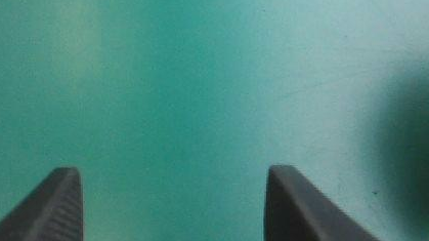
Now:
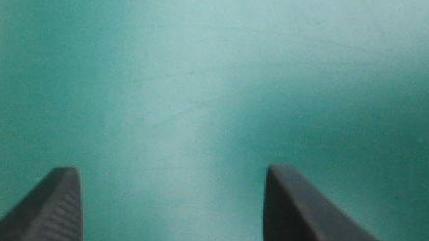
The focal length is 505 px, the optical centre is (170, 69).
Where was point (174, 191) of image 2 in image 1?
[245, 167]
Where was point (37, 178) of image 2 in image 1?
[149, 164]
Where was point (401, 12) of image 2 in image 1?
[427, 13]
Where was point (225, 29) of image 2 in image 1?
[277, 46]
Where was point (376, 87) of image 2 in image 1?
[408, 76]
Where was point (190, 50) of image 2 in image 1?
[251, 65]
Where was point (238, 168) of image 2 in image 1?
[294, 148]
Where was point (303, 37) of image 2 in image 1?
[341, 44]
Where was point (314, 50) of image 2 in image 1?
[351, 53]
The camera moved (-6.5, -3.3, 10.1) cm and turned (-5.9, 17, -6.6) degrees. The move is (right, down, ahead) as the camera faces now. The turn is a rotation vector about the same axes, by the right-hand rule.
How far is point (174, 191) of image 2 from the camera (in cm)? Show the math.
Match in image 1: (245, 167)
Lens distortion: small
Without the rotation = (245, 167) rotated by (5.9, -17, 6.6) degrees = (86, 113)
Parallax in x = 86 − 174 = -88 px
Pixels from centre = 86 − 170 = -84 px
Depth = (focal length × move right − pixels from centre × move ahead) ÷ parallax = (505 × (-6.5) − (-84) × 10.1) ÷ (-88) = (-3282.5 − (-848.4)) ÷ (-88) = -2434.1 ÷ (-88) = 27.7 cm
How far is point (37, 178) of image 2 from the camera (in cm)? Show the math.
Match in image 1: (149, 164)
Lens distortion: small
Without the rotation = (149, 164) rotated by (5.9, -17, 6.6) degrees = (-15, 103)
Parallax in y = 103 − 178 = -75 px
Pixels from centre = 103 − 69 = 34 px
Depth = (focal length × move down − pixels from centre × move ahead) ÷ parallax = (505 × (-3.3) − 34 × 10.1) ÷ (-75) = (-1666.5 − 343.4) ÷ (-75) = -2009.9 ÷ (-75) = 26.8 cm
